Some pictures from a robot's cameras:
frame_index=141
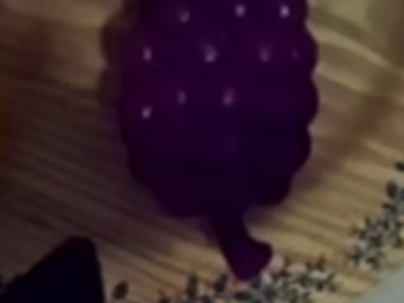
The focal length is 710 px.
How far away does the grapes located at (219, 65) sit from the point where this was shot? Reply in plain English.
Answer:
The grapes located at (219, 65) appear at a camera distance of 22.2cm.
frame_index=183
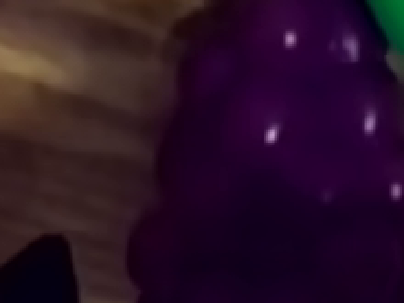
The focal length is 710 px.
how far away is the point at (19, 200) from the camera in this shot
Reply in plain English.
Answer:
The estimated depth of the point at (19, 200) from the camera is 18.4cm.
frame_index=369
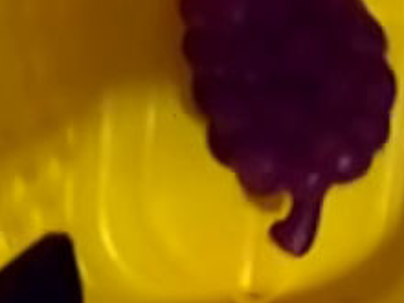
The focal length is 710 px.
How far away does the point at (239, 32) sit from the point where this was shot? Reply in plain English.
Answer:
The point at (239, 32) lies at roughly 23.9cm from the camera.
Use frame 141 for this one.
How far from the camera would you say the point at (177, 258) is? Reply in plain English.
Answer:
The distance from the camera to the point at (177, 258) is 28.1cm.
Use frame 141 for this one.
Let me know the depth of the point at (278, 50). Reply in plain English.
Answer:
By my estimate, the point at (278, 50) is 22.4cm from the camera.
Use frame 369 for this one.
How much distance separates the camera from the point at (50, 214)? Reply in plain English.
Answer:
The photo places the point at (50, 214) at a depth of 26.0cm.
